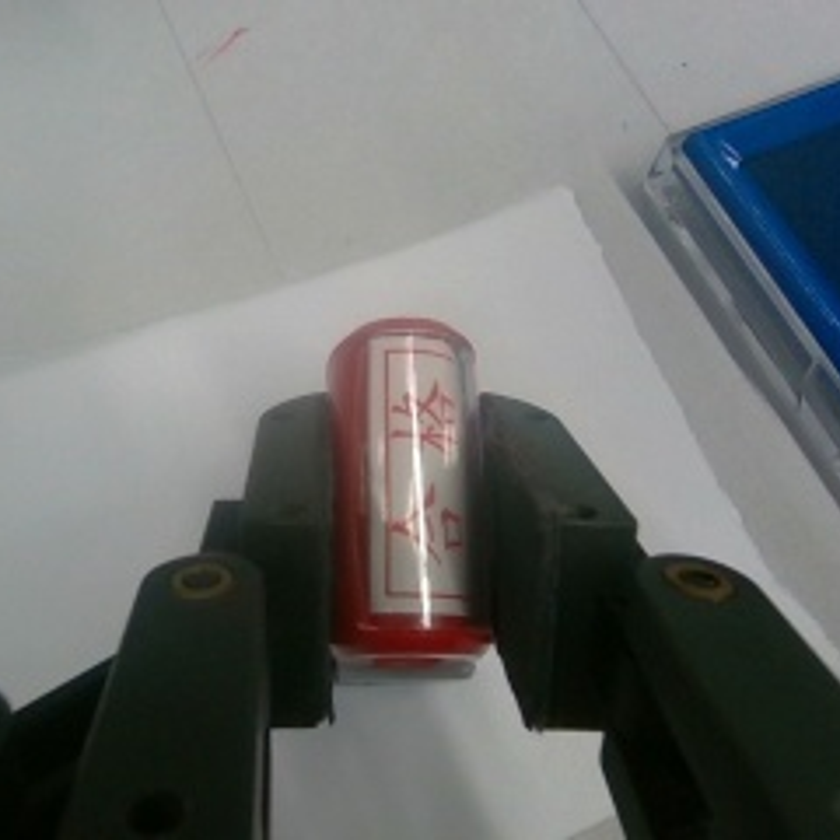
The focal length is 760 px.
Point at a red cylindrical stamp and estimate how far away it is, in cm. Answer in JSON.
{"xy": [411, 631], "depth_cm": 8.3}
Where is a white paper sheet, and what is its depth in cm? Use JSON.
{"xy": [40, 484], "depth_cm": 13.6}
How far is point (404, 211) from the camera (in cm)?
15.8
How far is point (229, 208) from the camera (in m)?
0.157
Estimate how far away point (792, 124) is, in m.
0.147
